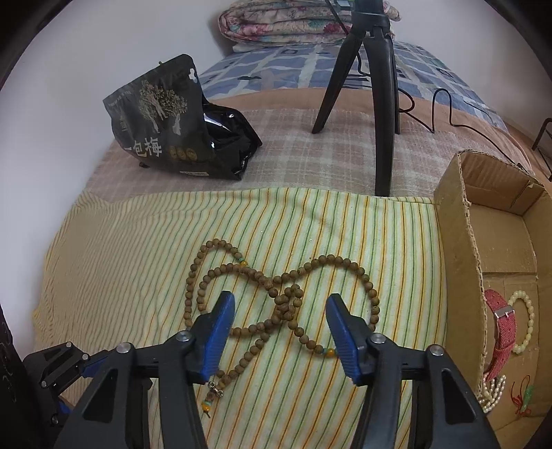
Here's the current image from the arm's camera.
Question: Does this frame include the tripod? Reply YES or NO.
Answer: YES

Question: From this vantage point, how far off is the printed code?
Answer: The camera can't see the printed code from here.

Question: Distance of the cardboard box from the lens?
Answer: approx. 4.2 inches

